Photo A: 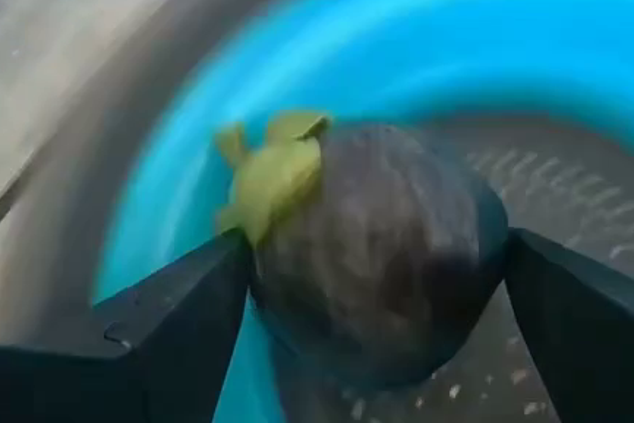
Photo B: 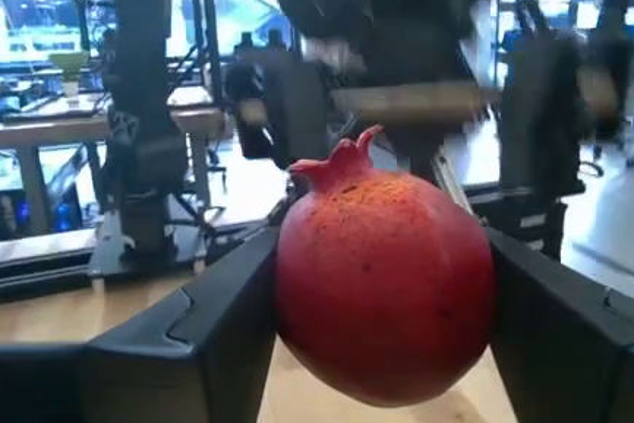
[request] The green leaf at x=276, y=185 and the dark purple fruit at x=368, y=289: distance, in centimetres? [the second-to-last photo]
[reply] ~2.8 cm
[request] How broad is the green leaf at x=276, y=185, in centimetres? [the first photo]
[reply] My estimate is 2.3 cm.
